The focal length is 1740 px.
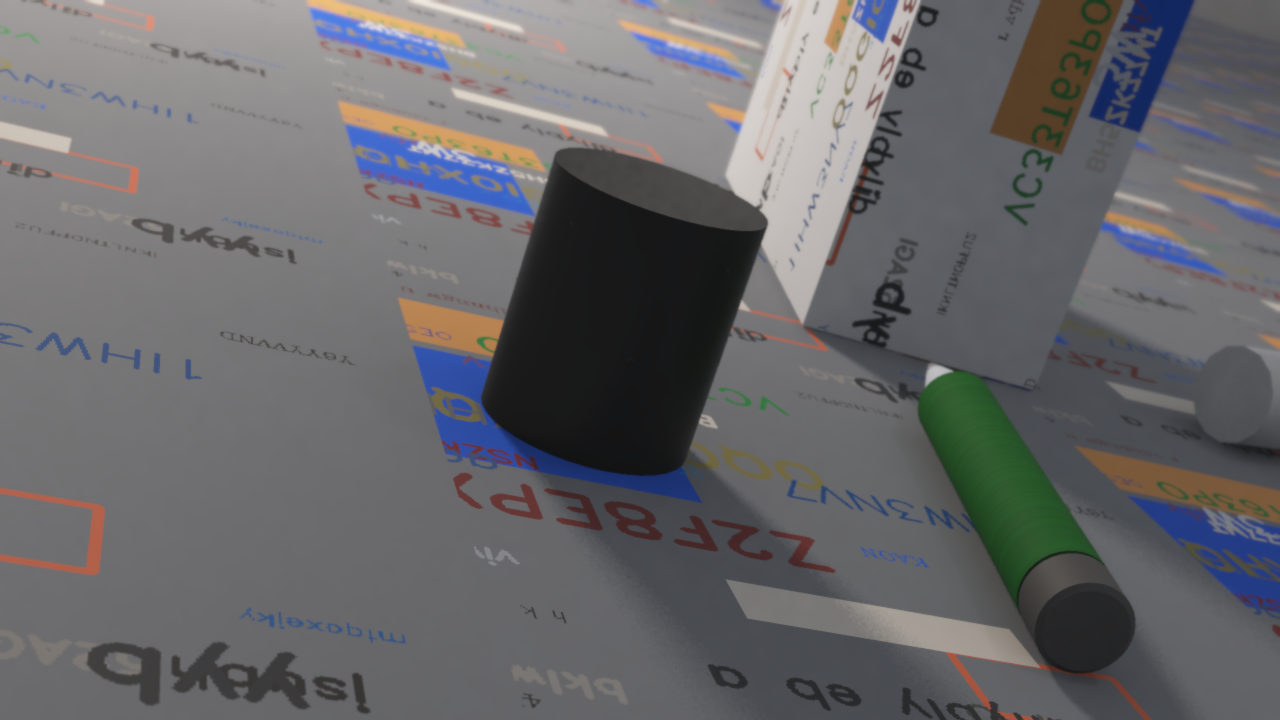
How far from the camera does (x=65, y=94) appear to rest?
1.346 ft

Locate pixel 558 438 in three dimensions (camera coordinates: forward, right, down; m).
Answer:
(0.295, -0.014, 0.013)

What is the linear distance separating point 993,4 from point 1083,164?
45 millimetres

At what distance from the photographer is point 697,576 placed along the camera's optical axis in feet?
0.881

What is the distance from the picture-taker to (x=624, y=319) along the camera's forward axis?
0.943 feet

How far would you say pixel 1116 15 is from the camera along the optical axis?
401 mm

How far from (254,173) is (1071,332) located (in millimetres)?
243

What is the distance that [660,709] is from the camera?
227mm

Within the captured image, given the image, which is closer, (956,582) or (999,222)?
(956,582)

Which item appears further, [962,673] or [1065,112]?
[1065,112]

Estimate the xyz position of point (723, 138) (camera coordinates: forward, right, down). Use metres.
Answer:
(0.625, 0.030, -0.080)

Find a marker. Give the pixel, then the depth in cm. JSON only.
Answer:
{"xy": [1025, 526], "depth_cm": 29.6}

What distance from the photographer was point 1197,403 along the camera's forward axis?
447 millimetres

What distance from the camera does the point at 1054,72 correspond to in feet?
1.325

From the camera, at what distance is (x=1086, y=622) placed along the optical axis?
275 mm

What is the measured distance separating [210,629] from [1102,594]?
0.457 ft

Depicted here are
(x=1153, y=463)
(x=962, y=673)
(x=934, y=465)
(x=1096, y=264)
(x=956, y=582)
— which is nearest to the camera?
(x=962, y=673)

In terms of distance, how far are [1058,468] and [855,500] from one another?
7.8cm
